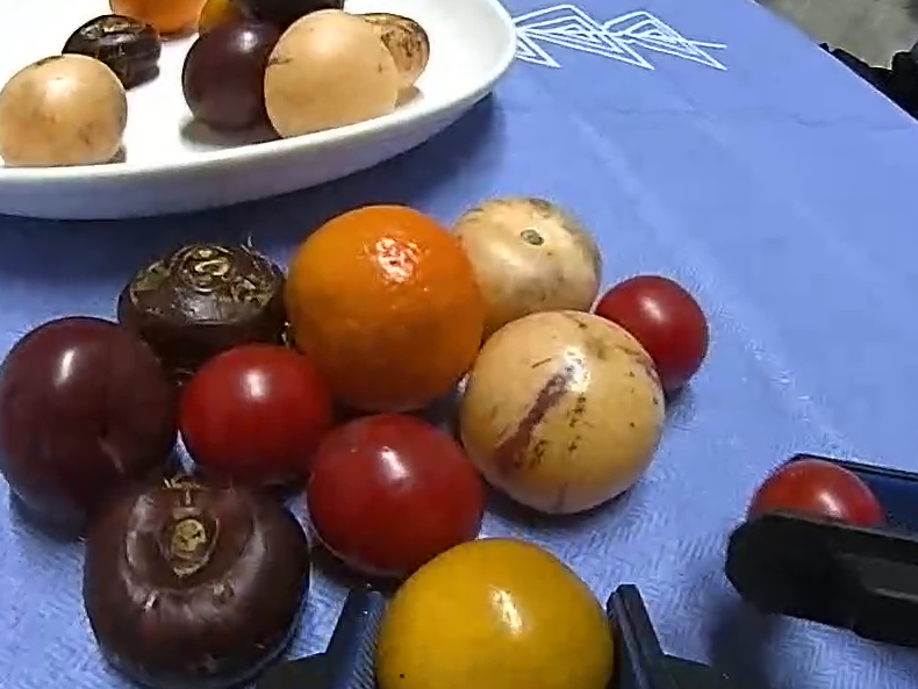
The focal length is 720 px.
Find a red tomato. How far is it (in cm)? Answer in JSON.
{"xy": [392, 490], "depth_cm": 12.1}
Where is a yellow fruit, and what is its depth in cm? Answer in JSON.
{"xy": [495, 652], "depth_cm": 9.8}
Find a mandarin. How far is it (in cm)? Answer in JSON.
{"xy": [386, 307], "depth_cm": 13.4}
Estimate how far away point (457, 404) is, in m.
0.164
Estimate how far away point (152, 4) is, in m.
0.240
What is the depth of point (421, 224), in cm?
14.5
